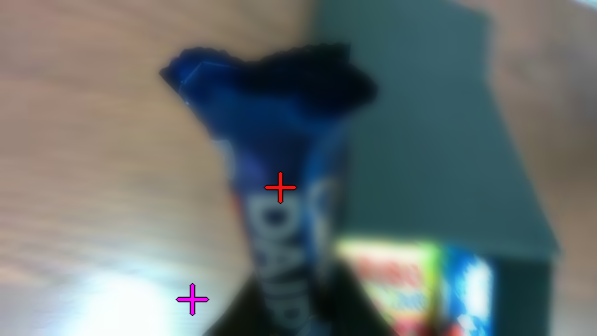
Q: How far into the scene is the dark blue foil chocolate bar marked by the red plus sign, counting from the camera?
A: 0.054 meters
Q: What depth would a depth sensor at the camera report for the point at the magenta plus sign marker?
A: 0.236 meters
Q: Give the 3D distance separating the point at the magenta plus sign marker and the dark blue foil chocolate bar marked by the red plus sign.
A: 0.222 meters
